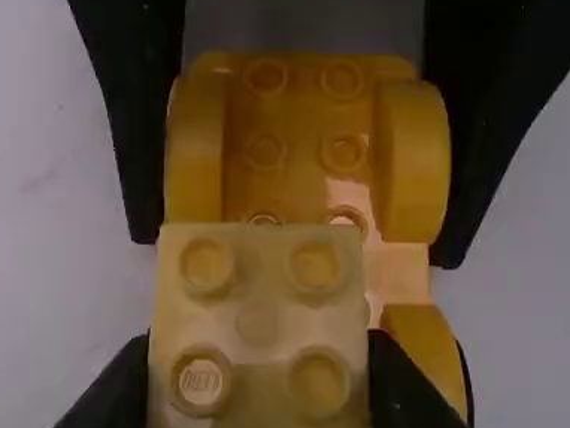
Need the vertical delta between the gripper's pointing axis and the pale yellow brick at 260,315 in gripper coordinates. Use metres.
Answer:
0.013 m up
